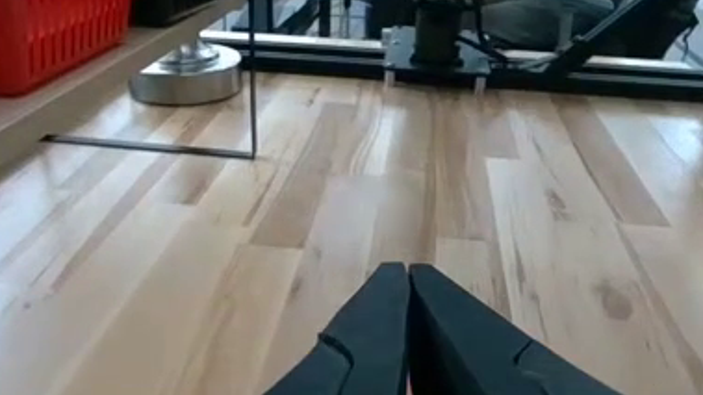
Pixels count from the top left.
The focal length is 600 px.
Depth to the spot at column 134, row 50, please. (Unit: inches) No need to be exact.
12
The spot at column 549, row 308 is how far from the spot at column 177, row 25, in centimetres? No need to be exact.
28
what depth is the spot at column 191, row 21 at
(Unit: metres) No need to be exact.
0.37
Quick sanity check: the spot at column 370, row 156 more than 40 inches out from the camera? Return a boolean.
False
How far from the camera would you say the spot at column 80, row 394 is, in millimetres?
295
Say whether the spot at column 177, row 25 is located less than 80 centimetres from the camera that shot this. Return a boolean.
True
